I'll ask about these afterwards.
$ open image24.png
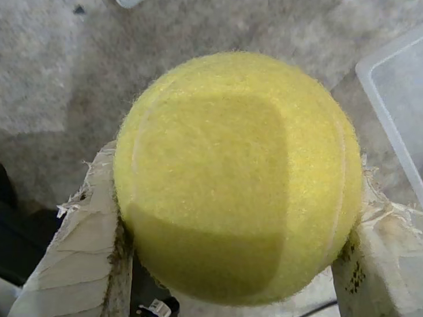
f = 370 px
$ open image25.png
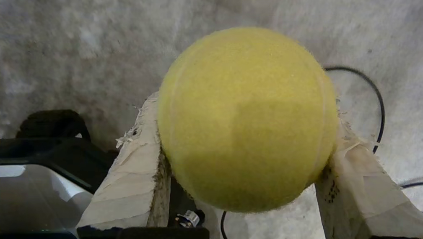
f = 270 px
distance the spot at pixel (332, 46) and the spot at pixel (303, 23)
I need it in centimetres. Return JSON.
{"answer_cm": 6.9}
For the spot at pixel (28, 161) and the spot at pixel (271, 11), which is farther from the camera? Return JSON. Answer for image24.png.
{"answer": "spot at pixel (28, 161)"}
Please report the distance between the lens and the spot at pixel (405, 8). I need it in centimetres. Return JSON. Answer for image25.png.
{"answer_cm": 45.4}
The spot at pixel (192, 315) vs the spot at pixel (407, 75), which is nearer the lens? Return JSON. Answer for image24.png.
{"answer": "spot at pixel (407, 75)"}
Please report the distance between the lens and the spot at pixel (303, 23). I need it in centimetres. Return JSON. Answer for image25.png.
{"answer_cm": 47.1}
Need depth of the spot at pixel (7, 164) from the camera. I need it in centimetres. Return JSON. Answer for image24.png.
{"answer_cm": 51.4}
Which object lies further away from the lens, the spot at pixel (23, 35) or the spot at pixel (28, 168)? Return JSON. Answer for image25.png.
{"answer": "spot at pixel (23, 35)"}
